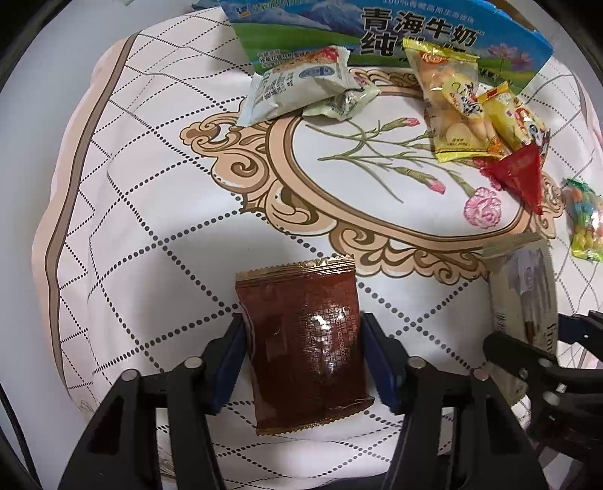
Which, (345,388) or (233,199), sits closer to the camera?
(345,388)

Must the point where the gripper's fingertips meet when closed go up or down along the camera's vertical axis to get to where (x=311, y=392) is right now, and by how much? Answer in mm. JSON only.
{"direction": "down", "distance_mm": 33}

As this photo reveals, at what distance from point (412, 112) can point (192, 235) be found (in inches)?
7.46

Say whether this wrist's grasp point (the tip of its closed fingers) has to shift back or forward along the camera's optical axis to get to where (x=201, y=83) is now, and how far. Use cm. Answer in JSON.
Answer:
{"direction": "forward", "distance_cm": 3.0}

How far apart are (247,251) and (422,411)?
0.107m

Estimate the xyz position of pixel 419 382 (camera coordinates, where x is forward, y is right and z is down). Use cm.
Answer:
(6.1, 3.8, 4.2)

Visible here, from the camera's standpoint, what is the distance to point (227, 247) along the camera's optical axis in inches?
4.76

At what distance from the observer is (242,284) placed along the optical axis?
11.1 centimetres

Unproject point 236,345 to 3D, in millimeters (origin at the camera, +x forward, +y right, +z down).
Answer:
(90, -28, 39)

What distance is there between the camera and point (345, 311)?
10.9 cm

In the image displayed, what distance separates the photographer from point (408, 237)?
0.122 metres

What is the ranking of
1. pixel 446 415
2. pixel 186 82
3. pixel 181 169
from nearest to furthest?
pixel 446 415 < pixel 181 169 < pixel 186 82

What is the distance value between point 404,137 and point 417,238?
3.23 inches

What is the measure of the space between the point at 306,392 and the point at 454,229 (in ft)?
0.412

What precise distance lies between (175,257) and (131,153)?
0.113m

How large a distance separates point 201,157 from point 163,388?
141 millimetres

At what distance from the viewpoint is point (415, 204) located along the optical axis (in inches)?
5.04

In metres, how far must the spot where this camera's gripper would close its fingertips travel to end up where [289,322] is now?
0.024

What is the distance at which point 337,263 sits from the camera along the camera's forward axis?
0.114 m

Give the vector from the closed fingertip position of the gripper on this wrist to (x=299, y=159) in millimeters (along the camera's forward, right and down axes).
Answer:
(9, -2, -95)

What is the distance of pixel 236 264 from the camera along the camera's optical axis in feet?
0.389

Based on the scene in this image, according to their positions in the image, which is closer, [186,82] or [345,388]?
[345,388]

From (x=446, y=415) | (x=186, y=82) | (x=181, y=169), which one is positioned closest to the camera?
(x=446, y=415)

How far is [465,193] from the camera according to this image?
0.129 metres

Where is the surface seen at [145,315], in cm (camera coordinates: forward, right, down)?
(10.6, -8.9, 3.5)

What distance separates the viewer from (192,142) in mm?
145

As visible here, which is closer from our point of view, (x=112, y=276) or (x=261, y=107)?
(x=112, y=276)
